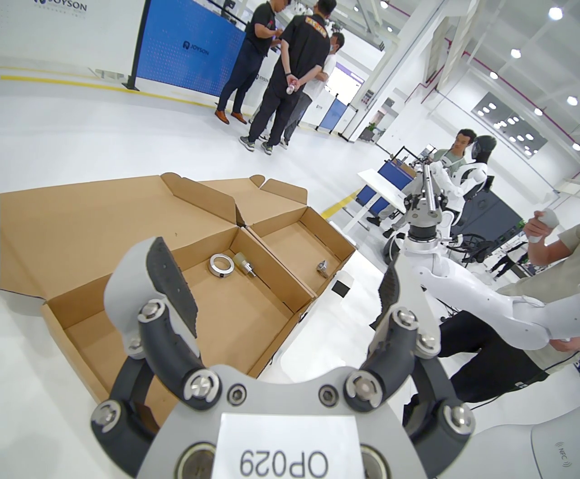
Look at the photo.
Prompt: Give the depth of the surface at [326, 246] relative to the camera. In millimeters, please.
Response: 715 millimeters.

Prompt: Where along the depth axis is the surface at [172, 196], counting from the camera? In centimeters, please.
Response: 50 centimeters.

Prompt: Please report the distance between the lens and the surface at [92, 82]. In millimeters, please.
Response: 1907 millimeters.

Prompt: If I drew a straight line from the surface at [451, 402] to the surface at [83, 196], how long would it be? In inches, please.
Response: 21 inches.

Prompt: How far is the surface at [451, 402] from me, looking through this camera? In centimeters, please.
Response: 6 centimeters.

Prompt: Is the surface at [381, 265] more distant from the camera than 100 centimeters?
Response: Yes.

